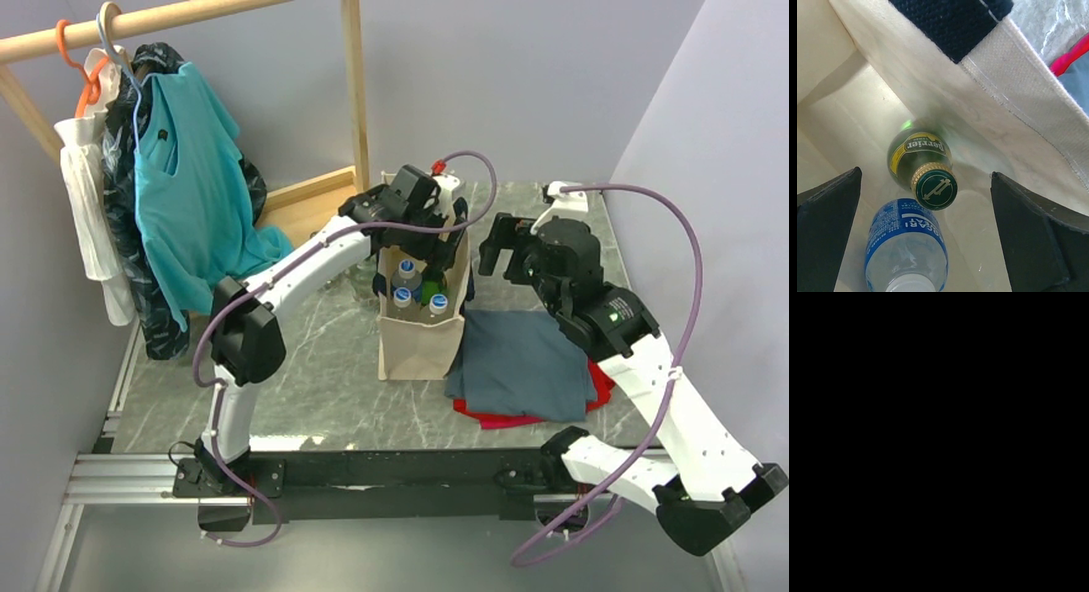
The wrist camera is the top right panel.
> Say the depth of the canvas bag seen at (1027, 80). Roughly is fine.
7 cm
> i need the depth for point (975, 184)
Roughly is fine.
32 cm
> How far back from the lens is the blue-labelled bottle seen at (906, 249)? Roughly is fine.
16 cm
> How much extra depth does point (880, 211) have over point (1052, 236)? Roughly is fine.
14 cm
